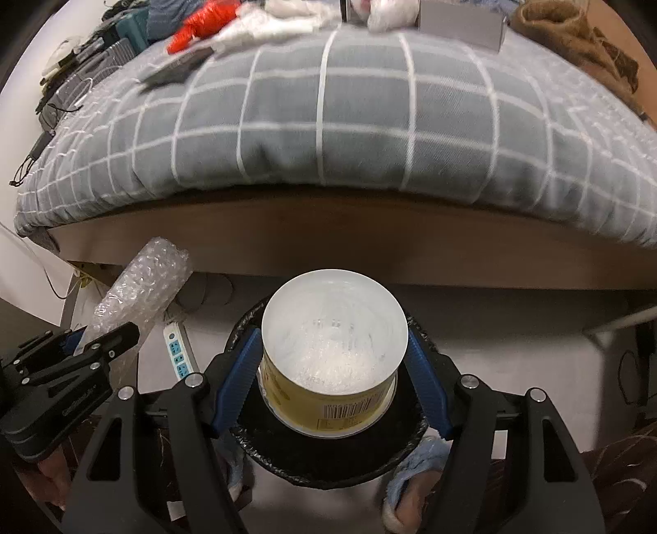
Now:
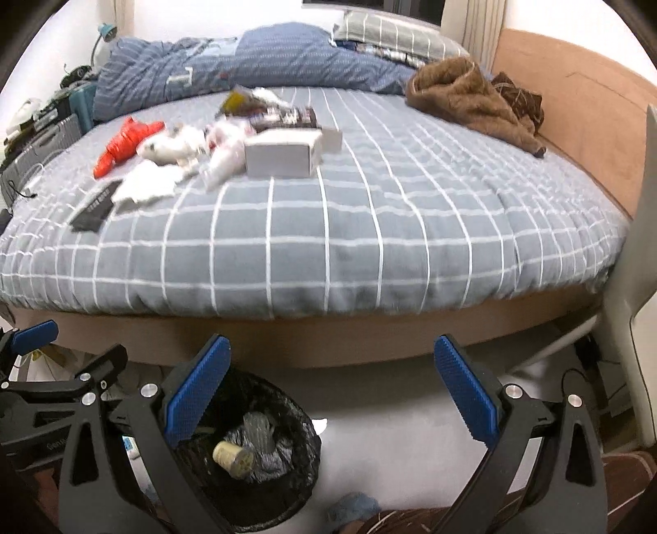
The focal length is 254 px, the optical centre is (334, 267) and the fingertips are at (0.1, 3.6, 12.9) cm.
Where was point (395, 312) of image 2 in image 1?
[582, 225]
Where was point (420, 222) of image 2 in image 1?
[603, 135]
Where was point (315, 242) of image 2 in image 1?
[536, 115]
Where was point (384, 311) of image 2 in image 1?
[576, 220]
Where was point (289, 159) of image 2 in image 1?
[476, 25]
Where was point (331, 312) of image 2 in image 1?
[538, 207]
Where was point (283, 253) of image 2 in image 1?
[510, 114]
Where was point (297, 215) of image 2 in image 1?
[510, 81]
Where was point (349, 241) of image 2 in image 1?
[561, 128]
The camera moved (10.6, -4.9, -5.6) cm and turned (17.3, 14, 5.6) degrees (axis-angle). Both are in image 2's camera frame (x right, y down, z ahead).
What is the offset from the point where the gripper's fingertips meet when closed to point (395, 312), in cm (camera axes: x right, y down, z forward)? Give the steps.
Match in image 1: (582, 225)
Lens distortion: too large to triangulate
Depth ~ 24.0 cm
Right of the camera ~ 5.9 cm
Down from the camera ~ 4.4 cm
Offset = (right, down, depth) - fingertips = (5.9, 4.4, 24.0) - (0.1, 3.6, 12.9) = (5.8, 0.8, 11.1) cm
Would the fingertips close on that exact spot? no
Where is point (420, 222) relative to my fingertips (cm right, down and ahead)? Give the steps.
Match in image 1: (603, 135)
Lens distortion: too large to triangulate
Depth ~ 23.5 cm
Right of the camera ~ 8.4 cm
Down from the camera ~ -4.5 cm
Offset = (right, down, depth) - fingertips = (8.4, -4.5, 23.5) - (0.1, 3.6, 12.9) = (8.3, -8.1, 10.6) cm
Would the fingertips close on that exact spot? no
